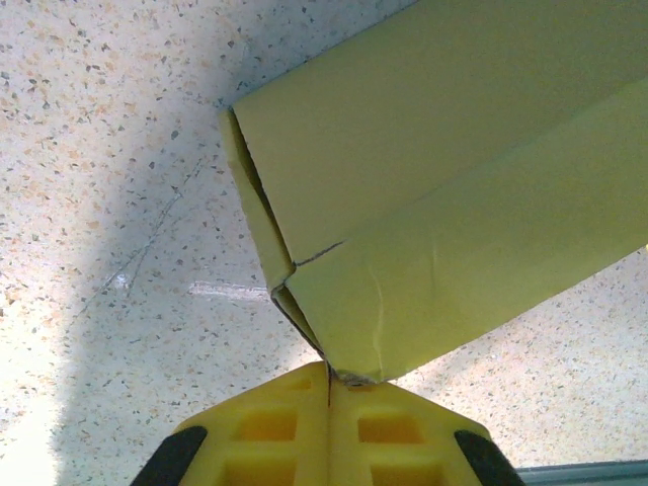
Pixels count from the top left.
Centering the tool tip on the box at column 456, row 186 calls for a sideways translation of 2.4 centimeters to the right.
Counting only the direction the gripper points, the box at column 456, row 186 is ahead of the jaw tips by 0.7 centimeters.
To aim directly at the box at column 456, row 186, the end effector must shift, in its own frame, up.
